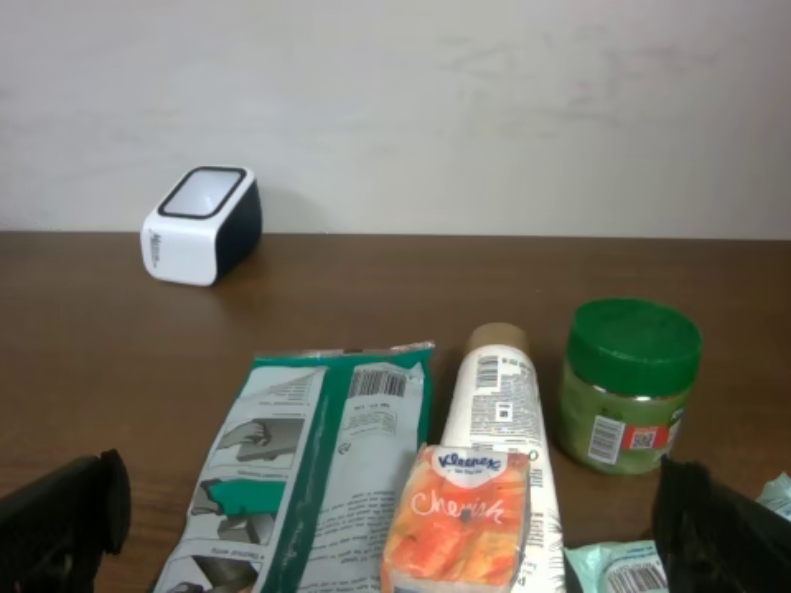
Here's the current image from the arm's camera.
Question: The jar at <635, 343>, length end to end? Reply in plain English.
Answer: 9.9 cm end to end.

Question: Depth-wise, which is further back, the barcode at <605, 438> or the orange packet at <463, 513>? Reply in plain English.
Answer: The barcode is the farther one.

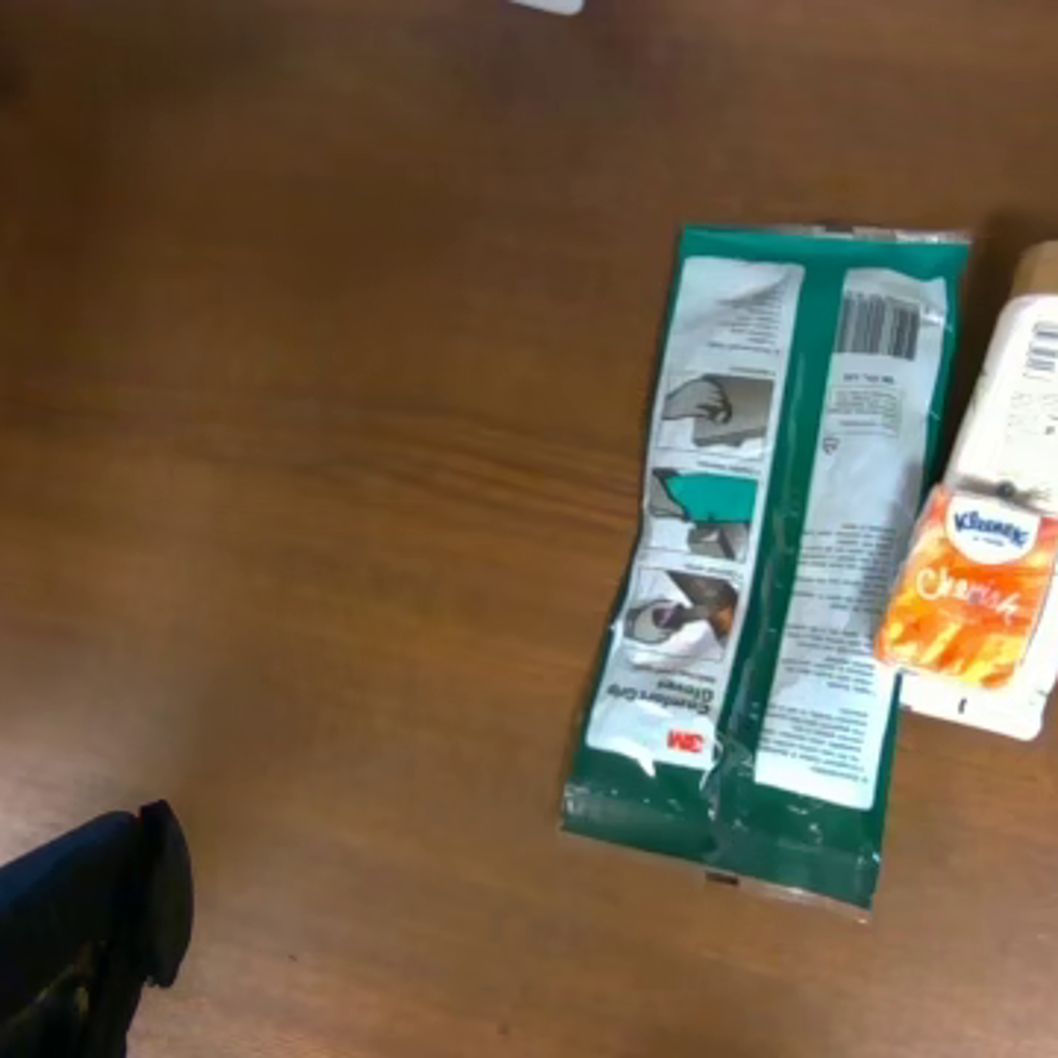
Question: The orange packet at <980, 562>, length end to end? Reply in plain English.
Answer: 7.6 cm end to end.

